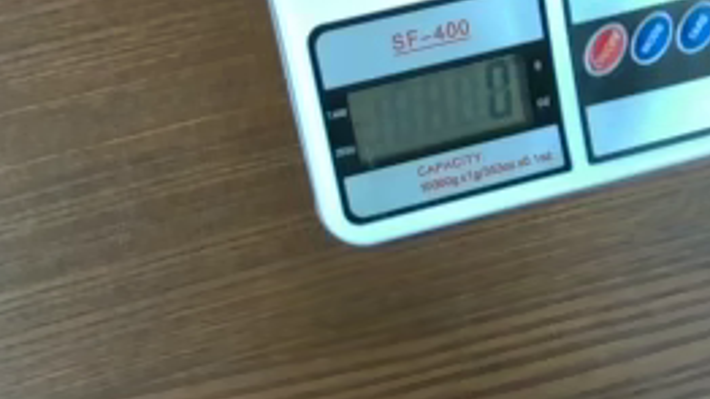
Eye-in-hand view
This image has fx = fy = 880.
**What's the biggest dimension of the display near (434, 109)?**
Somewhere around 4.9 cm.

**Can I get the width of the display near (434, 109)?**
I'd say 1.9 cm.

**Looking at this photo, what's the depth of the display near (434, 109)?**
Depth: 24.3 cm.

